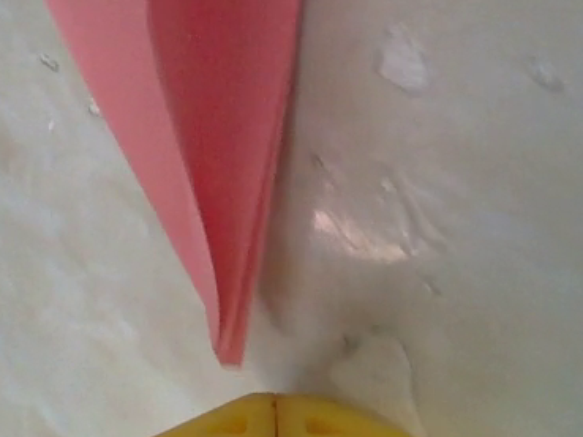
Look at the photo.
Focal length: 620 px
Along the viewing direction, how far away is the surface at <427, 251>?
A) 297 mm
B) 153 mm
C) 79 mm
C) 79 mm
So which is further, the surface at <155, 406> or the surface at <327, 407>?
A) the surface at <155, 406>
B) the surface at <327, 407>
A) the surface at <155, 406>
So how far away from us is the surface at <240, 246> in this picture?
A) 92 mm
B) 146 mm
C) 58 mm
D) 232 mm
A) 92 mm
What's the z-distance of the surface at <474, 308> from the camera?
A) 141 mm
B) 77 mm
B) 77 mm
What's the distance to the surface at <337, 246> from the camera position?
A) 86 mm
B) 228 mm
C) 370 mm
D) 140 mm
A) 86 mm
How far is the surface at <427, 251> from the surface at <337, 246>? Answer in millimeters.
13 mm.
